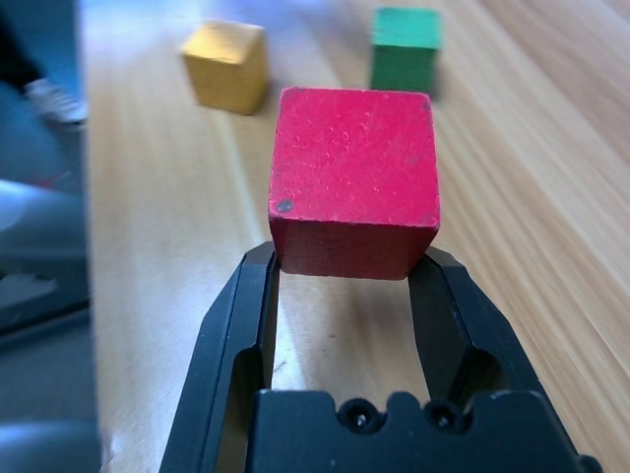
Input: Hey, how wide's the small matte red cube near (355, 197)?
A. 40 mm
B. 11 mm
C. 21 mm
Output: A. 40 mm
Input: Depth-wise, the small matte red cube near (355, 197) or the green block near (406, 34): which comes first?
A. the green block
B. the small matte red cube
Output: B. the small matte red cube
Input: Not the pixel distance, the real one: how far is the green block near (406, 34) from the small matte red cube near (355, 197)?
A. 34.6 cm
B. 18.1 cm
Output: B. 18.1 cm
